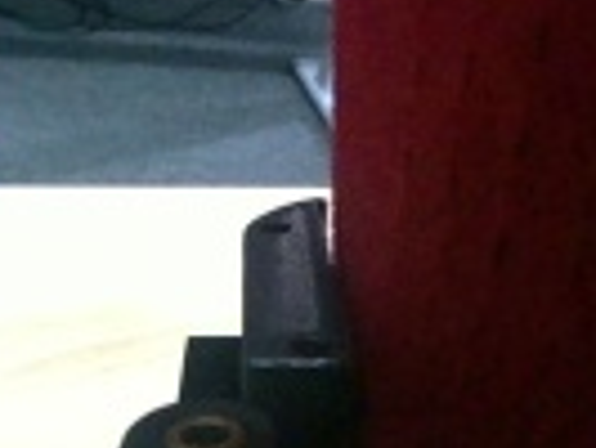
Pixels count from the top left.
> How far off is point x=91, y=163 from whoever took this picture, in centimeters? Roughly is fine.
155
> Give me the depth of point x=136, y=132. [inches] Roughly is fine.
66
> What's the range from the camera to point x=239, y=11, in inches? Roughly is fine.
87
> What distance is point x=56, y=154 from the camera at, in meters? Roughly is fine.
1.54
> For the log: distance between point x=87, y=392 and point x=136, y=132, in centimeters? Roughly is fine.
132
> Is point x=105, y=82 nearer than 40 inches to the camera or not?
No
